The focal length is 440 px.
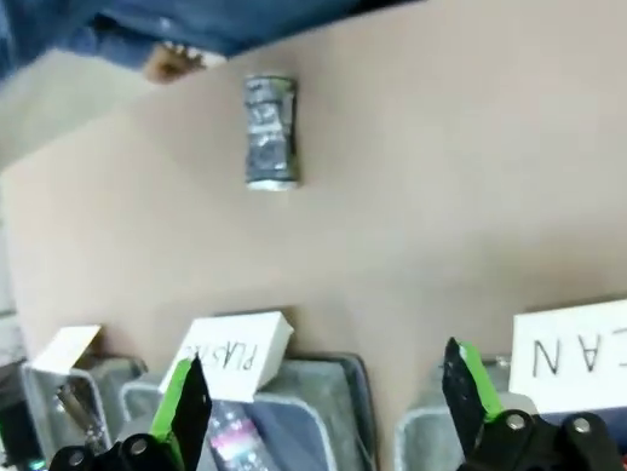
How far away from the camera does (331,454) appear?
35.3cm

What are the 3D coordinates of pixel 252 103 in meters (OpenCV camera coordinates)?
(-0.059, -0.128, 0.413)

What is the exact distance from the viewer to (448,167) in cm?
38.2

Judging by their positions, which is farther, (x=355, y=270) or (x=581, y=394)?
(x=355, y=270)

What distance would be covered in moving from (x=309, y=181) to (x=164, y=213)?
0.698ft

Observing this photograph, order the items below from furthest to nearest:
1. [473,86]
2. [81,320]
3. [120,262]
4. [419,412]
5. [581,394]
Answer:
[81,320], [120,262], [473,86], [419,412], [581,394]

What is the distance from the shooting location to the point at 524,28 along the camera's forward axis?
33.5 centimetres

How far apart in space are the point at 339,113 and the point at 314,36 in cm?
8.9

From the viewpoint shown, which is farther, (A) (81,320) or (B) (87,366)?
(A) (81,320)

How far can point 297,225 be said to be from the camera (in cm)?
45.9

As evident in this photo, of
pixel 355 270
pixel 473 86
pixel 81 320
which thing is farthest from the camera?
pixel 81 320

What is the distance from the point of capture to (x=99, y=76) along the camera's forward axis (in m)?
1.83

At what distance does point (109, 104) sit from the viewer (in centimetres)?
178.8

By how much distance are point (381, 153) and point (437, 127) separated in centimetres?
5.8

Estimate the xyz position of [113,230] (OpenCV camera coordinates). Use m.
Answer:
(-0.291, -0.009, 0.600)

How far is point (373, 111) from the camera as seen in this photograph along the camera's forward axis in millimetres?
409

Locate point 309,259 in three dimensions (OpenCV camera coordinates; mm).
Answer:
(-4, 25, 455)

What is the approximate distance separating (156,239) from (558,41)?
512 mm

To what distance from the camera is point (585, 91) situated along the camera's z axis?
318 millimetres

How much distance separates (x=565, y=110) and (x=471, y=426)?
32.3cm

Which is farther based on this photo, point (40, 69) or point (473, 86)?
point (40, 69)

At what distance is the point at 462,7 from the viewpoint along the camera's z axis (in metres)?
0.36

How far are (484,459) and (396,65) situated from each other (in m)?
0.38
